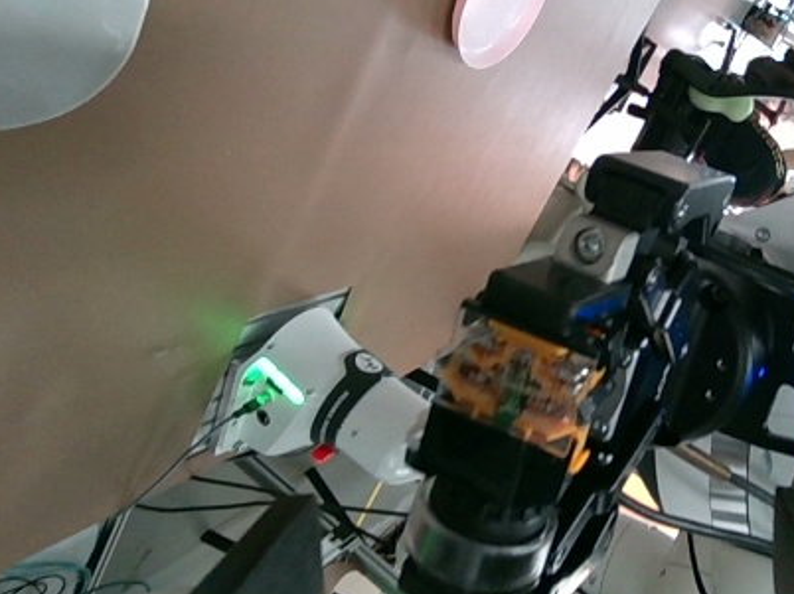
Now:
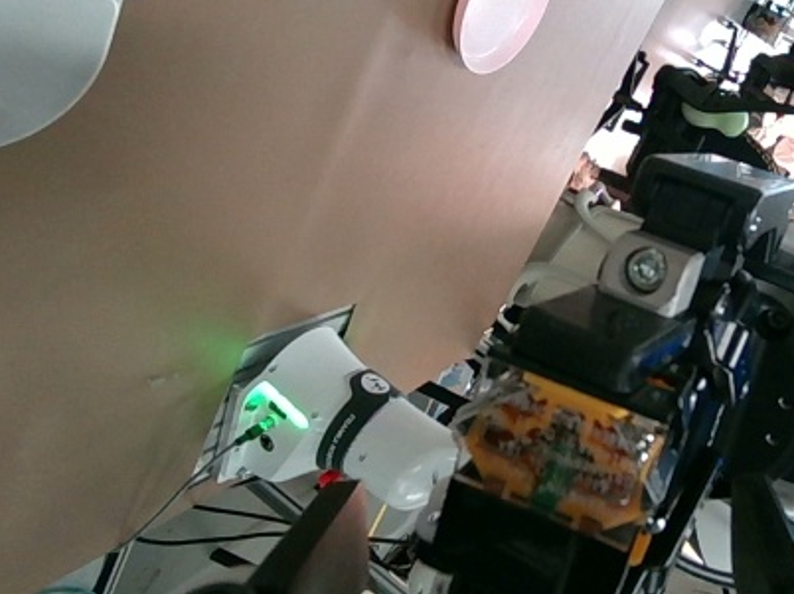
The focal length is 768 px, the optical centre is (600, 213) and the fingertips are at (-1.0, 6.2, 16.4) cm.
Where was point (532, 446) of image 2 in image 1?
[494, 377]
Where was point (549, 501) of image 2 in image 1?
[507, 420]
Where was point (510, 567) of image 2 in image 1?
[477, 471]
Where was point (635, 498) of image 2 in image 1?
[571, 417]
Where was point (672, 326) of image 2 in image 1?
[609, 289]
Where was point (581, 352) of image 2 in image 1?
[534, 305]
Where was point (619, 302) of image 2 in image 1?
[569, 271]
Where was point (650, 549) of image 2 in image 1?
[590, 465]
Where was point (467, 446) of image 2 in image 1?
[445, 378]
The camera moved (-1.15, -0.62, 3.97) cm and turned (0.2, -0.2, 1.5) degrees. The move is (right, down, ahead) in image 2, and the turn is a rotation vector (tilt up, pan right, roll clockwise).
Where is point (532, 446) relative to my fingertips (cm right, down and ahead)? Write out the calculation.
In image 1: (494, 377)
Lens distortion: small
With the camera's turn undone = (494, 377) rotated by (-0.2, 0.2, -1.5) degrees = (501, 382)
Disparity in y = 382 - 446 = -64 px
Pixels from centre = 382 - 213 = 169 px
Depth = (focal length * move down - pixels from centre * move ahead) / disparity = (768 * (-0.62) - 169 * 3.97) / (-64) = (-476.16 - 670.93) / (-64) = -1147.09 / (-64) = 17.9 cm
Right of the camera = (x - centre x) * depth / focal length = (532 - 600) * 17.9 / 768 = -1.6 cm
Down from the camera = (y - centre y) * depth / focal length = (446 - 213) * 17.9 / 768 = 5.4 cm
From the fingertips = (right, down, depth) - fingertips = (-1.6, 5.4, 17.9) - (-1.0, 6.2, 16.4) = (-0.6, -0.8, 1.5) cm
Would the fingertips close on that exact spot? no
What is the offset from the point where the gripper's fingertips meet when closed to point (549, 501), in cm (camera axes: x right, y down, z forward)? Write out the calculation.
In image 1: (507, 420)
Lens distortion: small
With the camera's turn undone = (507, 420) rotated by (-0.2, 0.2, -1.5) degrees = (515, 425)
Disparity in y = 425 - 501 = -76 px
Pixels from centre = 425 - 213 = 212 px
Depth = (focal length * move down - pixels from centre * move ahead) / disparity = (768 * (-0.62) - 212 * 3.97) / (-76) = (-476.16 - 841.64) / (-76) = -1317.8 / (-76) = 17.3 cm
Right of the camera = (x - centre x) * depth / focal length = (549 - 600) * 17.3 / 768 = -1.1 cm
Down from the camera = (y - centre y) * depth / focal length = (501 - 213) * 17.3 / 768 = 6.5 cm
From the fingertips = (right, down, depth) - fingertips = (-1.1, 6.5, 17.3) - (-1.0, 6.2, 16.4) = (-0.1, 0.3, 0.9) cm
Would the fingertips close on that exact spot? maybe
